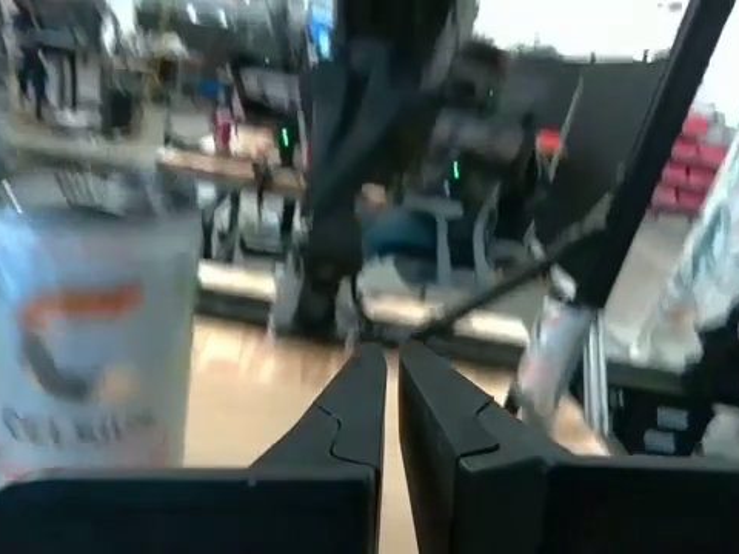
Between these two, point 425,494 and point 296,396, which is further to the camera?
point 296,396

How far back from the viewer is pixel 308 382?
0.599 metres

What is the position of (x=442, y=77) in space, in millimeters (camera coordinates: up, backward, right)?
(107, -270, 39)

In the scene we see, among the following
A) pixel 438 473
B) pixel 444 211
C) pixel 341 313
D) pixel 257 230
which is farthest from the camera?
pixel 257 230

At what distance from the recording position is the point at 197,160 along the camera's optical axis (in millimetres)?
1690

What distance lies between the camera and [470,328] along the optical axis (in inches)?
31.45

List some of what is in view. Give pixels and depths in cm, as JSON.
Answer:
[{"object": "labelled can", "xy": [77, 362], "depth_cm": 11.5}]

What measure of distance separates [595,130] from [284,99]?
12.903 ft

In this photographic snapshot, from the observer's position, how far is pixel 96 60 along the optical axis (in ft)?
16.123

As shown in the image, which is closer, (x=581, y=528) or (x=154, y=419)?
(x=581, y=528)

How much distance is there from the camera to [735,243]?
230.1 centimetres

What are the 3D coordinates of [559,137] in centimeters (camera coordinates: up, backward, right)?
(109.1, -399.6, 148.3)

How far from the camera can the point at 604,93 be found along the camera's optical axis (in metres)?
3.730

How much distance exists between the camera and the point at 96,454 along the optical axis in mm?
126

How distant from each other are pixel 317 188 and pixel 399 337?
1.558 feet

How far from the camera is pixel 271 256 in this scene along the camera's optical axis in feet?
9.192

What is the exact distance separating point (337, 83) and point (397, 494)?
36.7 centimetres

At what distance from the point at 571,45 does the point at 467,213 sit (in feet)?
11.267
